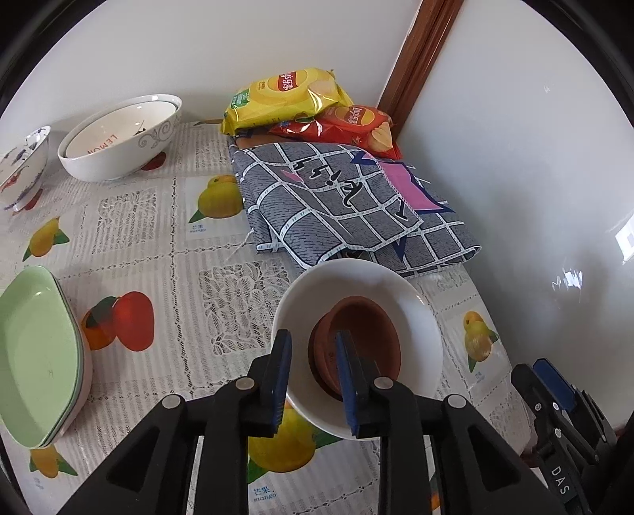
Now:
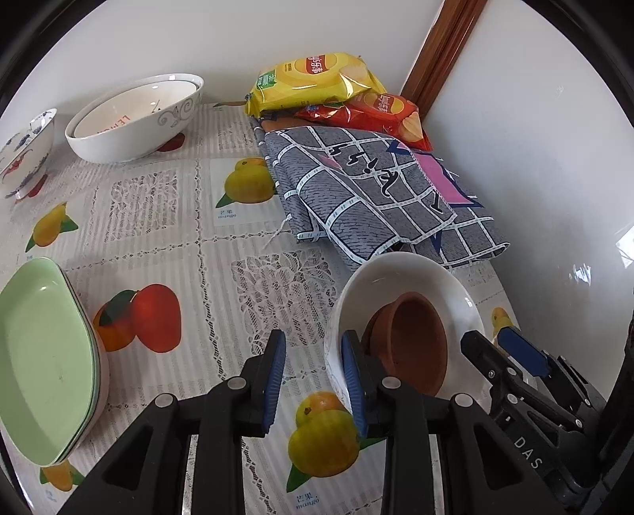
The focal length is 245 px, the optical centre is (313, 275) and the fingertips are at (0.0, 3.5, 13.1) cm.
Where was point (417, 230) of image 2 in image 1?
[377, 237]
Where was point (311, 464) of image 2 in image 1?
[267, 459]
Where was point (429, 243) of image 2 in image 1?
[391, 250]
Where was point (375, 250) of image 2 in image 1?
[320, 258]
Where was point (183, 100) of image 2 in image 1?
[161, 123]
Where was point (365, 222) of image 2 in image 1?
[313, 231]
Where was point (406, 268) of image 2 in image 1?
[353, 274]
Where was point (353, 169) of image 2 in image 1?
[316, 182]
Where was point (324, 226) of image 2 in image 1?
[279, 238]
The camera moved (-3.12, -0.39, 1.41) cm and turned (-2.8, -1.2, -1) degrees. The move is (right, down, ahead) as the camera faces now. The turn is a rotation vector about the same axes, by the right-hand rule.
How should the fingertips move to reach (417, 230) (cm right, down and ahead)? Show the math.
Same point in image 1: (377, 237)
Lens distortion: too large to triangulate
Depth by eye ≈ 21.7 cm
Right of the camera ≈ 10.1 cm
Down from the camera ≈ -4.4 cm
Offset = (right, down, depth) − fingertips = (10.1, -4.4, 21.7) − (0.0, 3.5, 13.1) = (10.1, -7.9, 8.6) cm
Between the fingers? no
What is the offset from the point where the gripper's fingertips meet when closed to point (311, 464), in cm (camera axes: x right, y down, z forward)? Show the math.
Same point in image 1: (267, 459)
Lens distortion: too large to triangulate
Depth by eye ≈ 13.1 cm
Right of the camera ≈ -0.1 cm
Down from the camera ≈ 13.0 cm
Offset = (right, down, depth) − fingertips = (-0.1, 13.0, 13.1) − (0.0, 3.5, 13.1) = (-0.1, 9.5, 0.0) cm
Between the fingers? no
